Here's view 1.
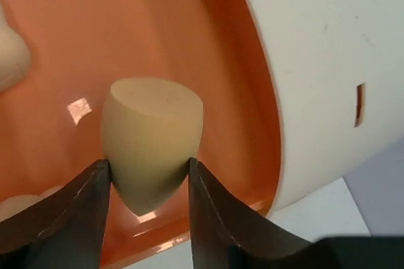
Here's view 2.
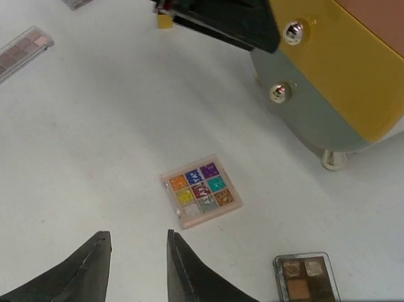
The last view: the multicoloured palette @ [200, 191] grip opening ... 0.07m.
